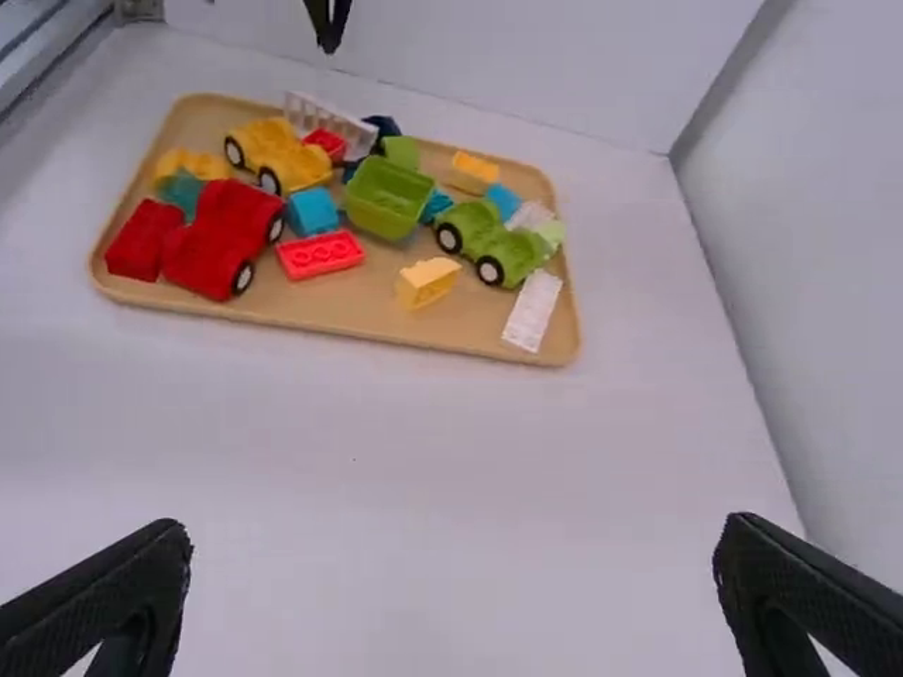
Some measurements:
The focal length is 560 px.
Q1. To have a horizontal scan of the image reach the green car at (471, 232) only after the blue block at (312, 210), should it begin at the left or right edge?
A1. left

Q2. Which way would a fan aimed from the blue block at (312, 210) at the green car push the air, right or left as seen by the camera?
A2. right

